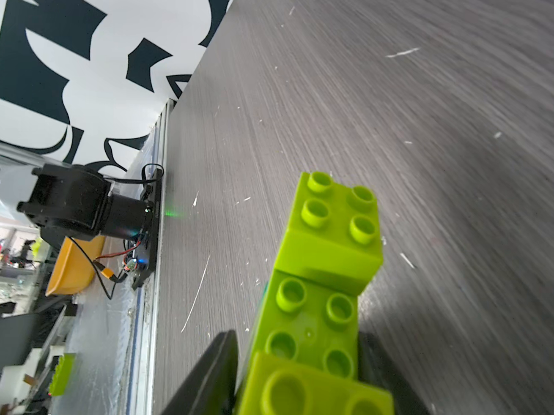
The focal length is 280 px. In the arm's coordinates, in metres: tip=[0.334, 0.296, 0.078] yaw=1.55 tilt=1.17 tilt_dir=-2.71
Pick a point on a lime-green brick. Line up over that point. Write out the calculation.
Lime-green brick: pixel (305, 328)
Where the gripper would land: (399, 349)
Error right in the image ≈ 0.013 m (as if seen from straight overhead; perspective puts the point's pixel left of the landing spot)
Error up in the image ≈ 0.004 m
Image right, in the arm's axes = (cos(yaw), sin(yaw)) = (cos(1.55), sin(1.55)) = (0.021, 1.000)
Image up, in the arm's axes = (-sin(yaw), cos(yaw)) = (-1.000, 0.021)
Move = error right * image right + error up * image up = 0.013 * (0.021, 1.000) + 0.004 * (-1.000, 0.021) = (-0.004, 0.013) m
Target = tip + move = (0.334, 0.296) + (-0.004, 0.013) = (0.330, 0.309) m
Distance to move = sqrt((-0.004)^2 + 0.013^2) = 0.014 m
Lined up already (within 0.02 m)? 0.014 < 0.02, so yes
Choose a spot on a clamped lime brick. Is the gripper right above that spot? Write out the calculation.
Clamped lime brick: pixel (328, 203)
Where the gripper would land: (399, 349)
Error right in the image ≈ 0.021 m (as if seen from straight overhead; perspective puts the point's pixel left of the landing spot)
Error up in the image ≈ 0.038 m
Image right, in the arm's axes = (cos(yaw), sin(yaw)) = (cos(1.55), sin(1.55)) = (0.021, 1.000)
Image up, in the arm's axes = (-sin(yaw), cos(yaw)) = (-1.000, 0.021)
Move = error right * image right + error up * image up = 0.021 * (0.021, 1.000) + 0.038 * (-1.000, 0.021) = (-0.038, 0.022) m
Target = tip + move = (0.334, 0.296) + (-0.038, 0.022) = (0.296, 0.318) m
Distance to move = sqrt((-0.038)^2 + 0.022^2) = 0.044 m
Lined up (within 0.02 m)? 0.044 >= 0.02, so no
